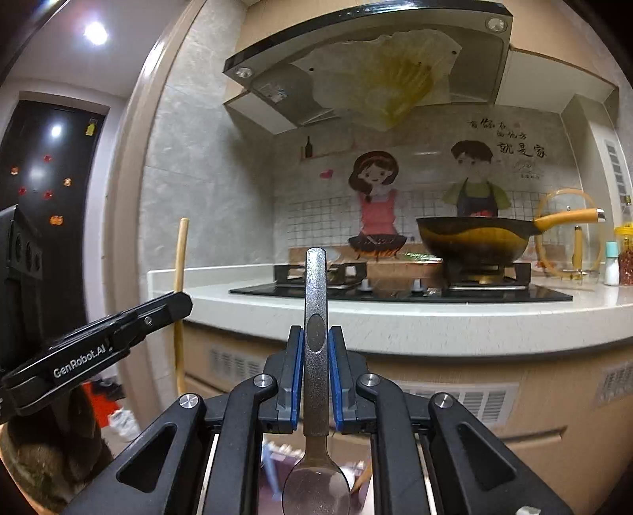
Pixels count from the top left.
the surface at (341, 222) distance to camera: 95 centimeters
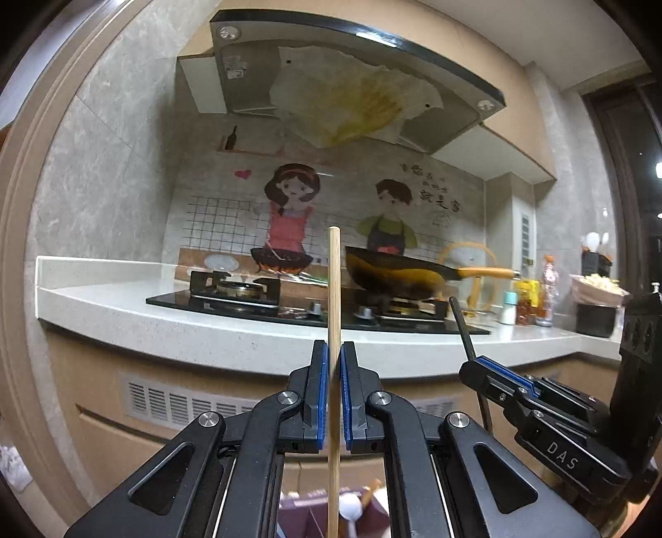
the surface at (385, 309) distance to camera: 61 centimeters
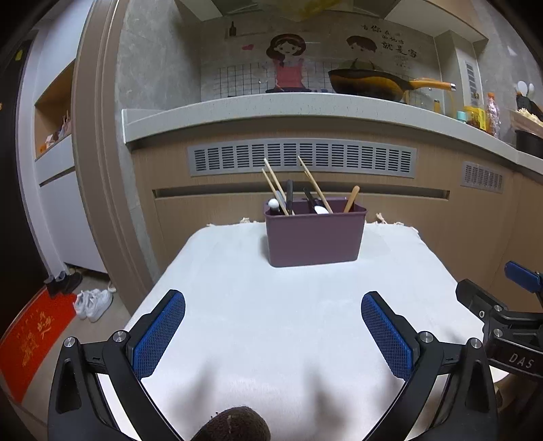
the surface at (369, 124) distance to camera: 42 centimeters
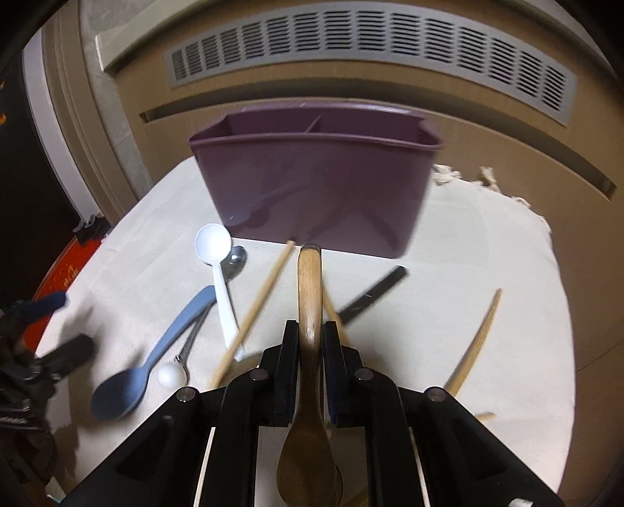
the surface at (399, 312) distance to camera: 17 centimeters
